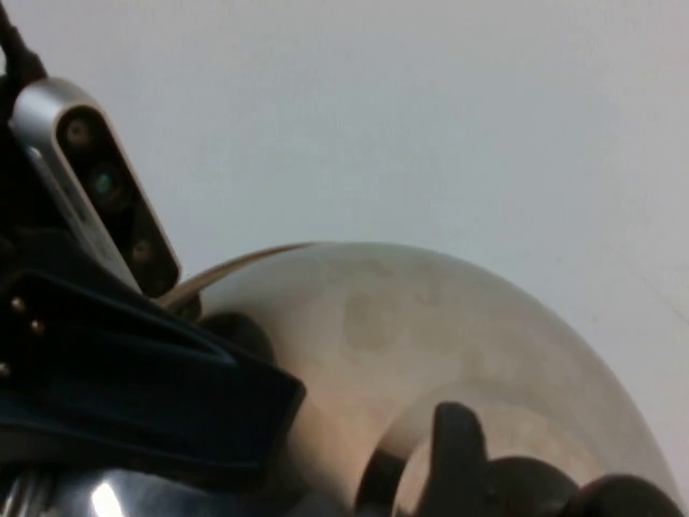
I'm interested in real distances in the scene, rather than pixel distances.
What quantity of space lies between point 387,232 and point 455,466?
0.391 m

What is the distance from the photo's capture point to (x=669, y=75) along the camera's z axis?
348 mm

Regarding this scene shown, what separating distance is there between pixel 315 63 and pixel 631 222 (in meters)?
0.242

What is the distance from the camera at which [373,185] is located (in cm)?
47.4

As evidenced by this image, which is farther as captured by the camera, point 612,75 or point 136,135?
point 136,135

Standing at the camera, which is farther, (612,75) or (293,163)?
(293,163)

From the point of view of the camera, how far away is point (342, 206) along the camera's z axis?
1.612 feet

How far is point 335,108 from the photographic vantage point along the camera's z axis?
0.475 metres

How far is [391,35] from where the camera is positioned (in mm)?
439

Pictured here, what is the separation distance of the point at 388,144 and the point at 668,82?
17.9 centimetres

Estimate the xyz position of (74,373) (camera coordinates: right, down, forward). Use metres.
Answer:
(-0.053, 0.020, 0.132)

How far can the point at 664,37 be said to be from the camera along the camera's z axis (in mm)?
345

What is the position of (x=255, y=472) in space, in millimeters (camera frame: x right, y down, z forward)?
(-16, 38, 124)

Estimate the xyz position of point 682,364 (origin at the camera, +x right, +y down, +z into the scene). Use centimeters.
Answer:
(19.7, 5.3, 38.1)

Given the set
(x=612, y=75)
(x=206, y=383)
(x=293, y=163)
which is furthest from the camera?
(x=293, y=163)

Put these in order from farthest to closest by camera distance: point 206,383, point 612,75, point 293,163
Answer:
1. point 293,163
2. point 612,75
3. point 206,383

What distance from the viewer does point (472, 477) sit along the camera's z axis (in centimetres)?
8.8

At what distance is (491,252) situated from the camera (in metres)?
0.435

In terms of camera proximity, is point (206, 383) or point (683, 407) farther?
point (683, 407)

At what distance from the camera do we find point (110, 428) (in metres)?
0.124

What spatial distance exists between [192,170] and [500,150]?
269mm

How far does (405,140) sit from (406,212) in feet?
0.165

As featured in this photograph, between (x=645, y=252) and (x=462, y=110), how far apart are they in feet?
0.464
